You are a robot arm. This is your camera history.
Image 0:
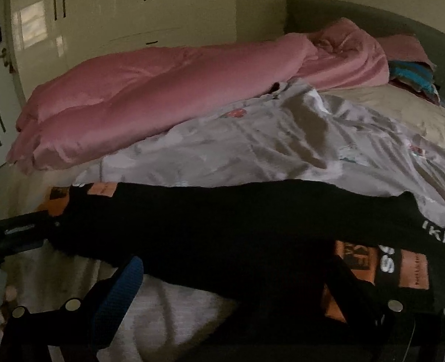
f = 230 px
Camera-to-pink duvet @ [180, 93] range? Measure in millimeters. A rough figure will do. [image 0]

446 mm

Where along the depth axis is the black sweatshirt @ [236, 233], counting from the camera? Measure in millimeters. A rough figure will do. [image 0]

221 mm

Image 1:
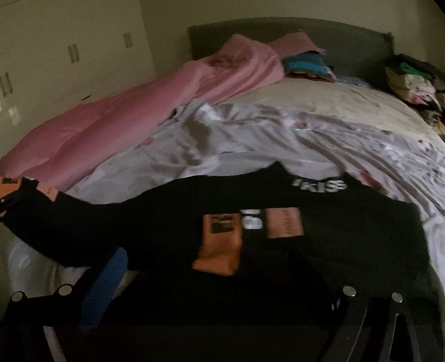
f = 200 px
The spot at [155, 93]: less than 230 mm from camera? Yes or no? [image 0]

no

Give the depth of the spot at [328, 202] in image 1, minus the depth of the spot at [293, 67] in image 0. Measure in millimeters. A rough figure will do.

-379 mm

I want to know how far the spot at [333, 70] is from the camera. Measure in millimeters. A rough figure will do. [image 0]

724 mm

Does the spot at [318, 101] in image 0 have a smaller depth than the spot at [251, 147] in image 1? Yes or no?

no

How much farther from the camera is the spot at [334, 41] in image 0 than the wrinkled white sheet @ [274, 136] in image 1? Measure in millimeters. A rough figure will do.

506 mm

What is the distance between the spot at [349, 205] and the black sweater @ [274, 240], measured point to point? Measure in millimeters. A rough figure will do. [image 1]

131 mm

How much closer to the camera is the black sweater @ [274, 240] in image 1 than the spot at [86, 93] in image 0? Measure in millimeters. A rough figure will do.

201 mm

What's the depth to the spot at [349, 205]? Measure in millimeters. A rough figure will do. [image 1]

246 mm

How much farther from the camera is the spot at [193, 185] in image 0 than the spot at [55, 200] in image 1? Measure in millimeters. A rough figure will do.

122 mm

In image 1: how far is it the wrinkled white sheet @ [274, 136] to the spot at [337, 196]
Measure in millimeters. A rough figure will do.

227 mm

